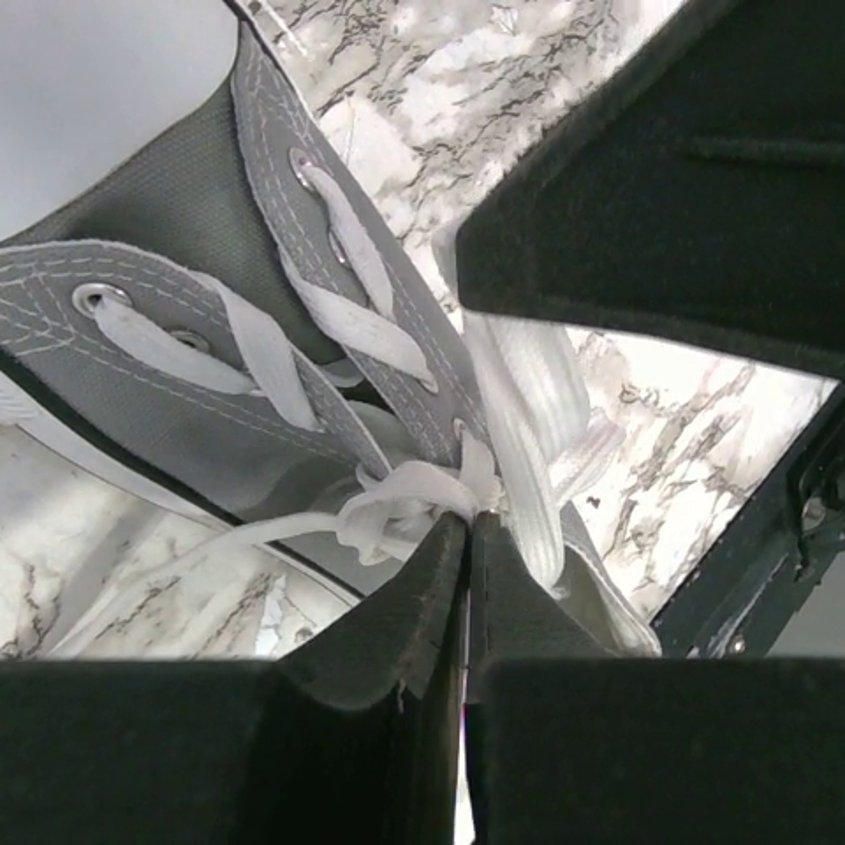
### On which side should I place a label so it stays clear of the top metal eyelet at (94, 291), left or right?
right

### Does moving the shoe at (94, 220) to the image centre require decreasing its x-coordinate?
no

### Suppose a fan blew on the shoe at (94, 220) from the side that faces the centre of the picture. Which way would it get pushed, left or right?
left

